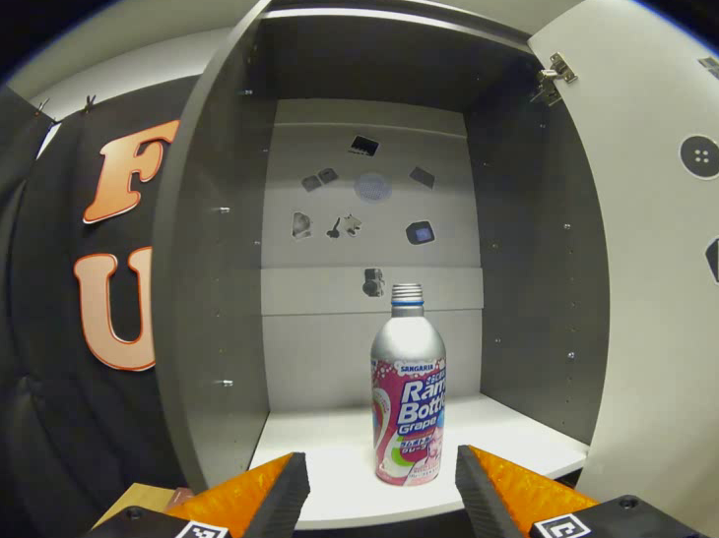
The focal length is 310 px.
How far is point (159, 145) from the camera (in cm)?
57.6
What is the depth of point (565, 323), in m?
0.299
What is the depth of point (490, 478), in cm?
10.6
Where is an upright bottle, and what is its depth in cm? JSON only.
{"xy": [410, 387], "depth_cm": 23.2}
